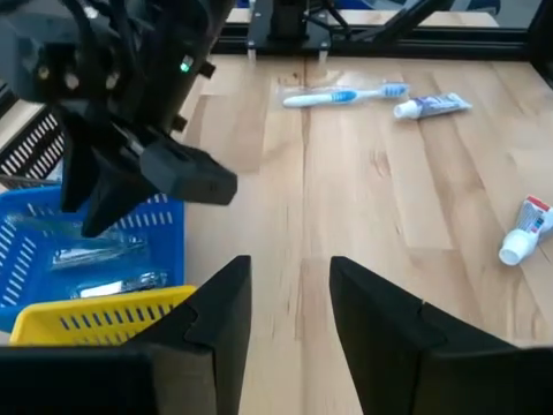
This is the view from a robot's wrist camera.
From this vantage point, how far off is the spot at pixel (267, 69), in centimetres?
53.7 centimetres
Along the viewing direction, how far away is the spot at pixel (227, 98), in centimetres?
48.7 centimetres
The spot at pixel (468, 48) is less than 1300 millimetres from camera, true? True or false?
True
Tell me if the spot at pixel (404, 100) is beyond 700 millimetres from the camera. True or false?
False
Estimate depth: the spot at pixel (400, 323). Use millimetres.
66 millimetres
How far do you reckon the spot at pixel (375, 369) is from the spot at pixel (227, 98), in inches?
17.9 inches
